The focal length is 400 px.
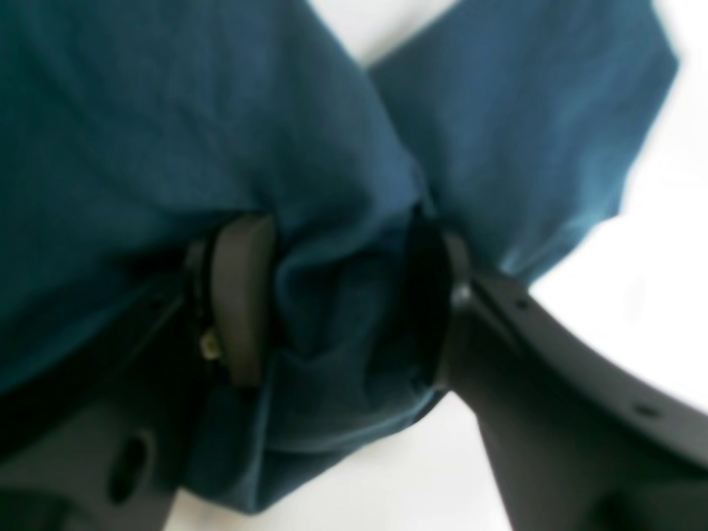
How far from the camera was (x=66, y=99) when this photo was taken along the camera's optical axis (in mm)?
89

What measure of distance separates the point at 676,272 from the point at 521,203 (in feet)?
0.21

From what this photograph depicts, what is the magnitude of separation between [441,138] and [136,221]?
0.08 m

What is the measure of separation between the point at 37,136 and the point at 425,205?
93mm

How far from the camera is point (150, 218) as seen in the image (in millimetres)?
95

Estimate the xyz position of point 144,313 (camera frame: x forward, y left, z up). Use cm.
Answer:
(7.6, 4.0, -0.9)

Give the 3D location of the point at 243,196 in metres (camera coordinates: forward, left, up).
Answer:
(0.099, 0.027, 0.017)

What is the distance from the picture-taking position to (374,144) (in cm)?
9.7

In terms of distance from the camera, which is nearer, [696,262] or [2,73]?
[2,73]

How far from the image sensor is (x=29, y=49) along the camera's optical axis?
3.40 inches

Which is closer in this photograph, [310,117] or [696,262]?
[310,117]

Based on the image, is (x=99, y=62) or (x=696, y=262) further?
(x=696, y=262)

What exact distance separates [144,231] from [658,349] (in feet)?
0.51

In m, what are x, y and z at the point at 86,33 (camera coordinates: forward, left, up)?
(0.087, 0.060, 0.052)

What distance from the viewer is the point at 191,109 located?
9.2 centimetres

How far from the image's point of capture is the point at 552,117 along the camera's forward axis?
0.11 metres

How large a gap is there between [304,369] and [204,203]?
0.05m

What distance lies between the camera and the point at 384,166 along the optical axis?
9.8cm

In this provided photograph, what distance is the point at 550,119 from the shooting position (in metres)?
0.11

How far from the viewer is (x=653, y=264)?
12.9cm
